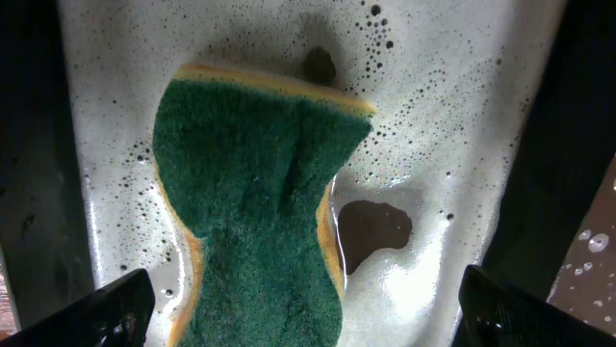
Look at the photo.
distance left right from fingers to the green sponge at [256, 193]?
16 mm left, more or less.
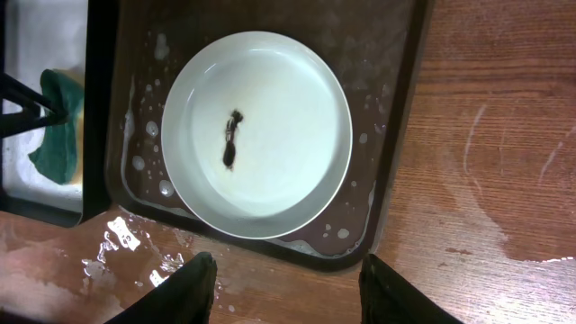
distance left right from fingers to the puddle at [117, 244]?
203 mm left, more or less.
